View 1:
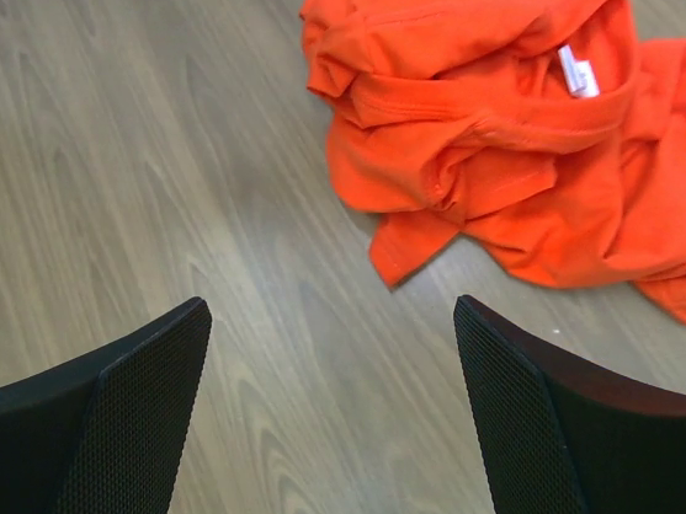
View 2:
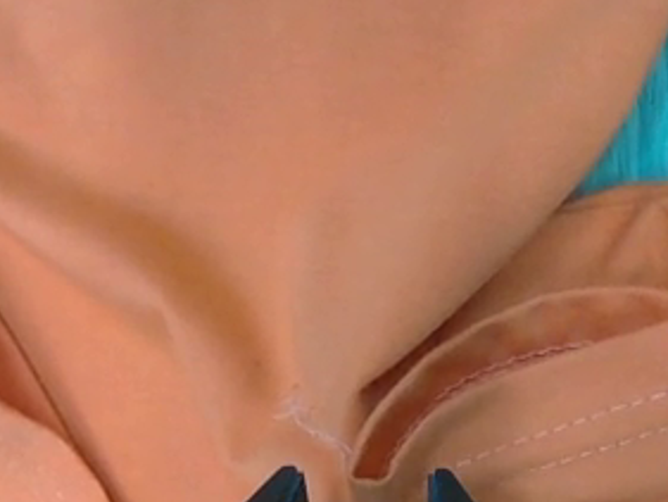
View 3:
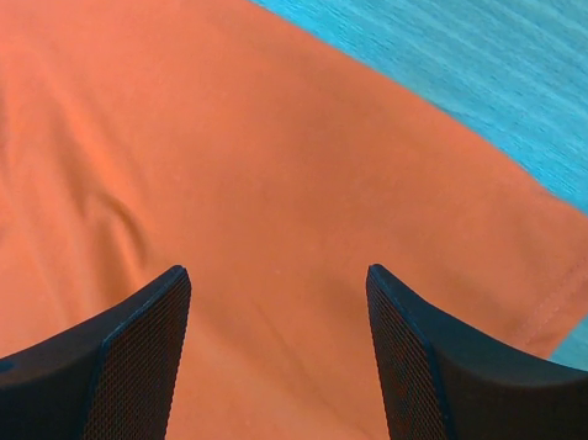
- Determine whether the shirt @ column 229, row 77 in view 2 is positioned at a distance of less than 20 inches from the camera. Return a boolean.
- True
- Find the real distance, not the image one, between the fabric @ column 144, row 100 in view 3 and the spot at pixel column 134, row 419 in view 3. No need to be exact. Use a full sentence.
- The distance of the fabric @ column 144, row 100 in view 3 from the spot at pixel column 134, row 419 in view 3 is about 7 inches.
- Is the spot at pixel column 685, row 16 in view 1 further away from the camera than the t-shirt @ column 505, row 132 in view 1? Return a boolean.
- True
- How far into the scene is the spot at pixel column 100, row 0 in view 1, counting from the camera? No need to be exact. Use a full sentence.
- The depth of the spot at pixel column 100, row 0 in view 1 is 17 inches.
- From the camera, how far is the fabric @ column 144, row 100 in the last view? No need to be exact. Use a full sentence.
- The fabric @ column 144, row 100 in the last view lies at roughly 10 inches from the camera.
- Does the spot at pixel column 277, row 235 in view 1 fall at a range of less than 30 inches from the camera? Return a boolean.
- True
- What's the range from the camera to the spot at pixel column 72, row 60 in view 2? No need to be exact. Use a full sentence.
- Relative to the camera, the spot at pixel column 72, row 60 in view 2 sits at a depth of 9 inches.
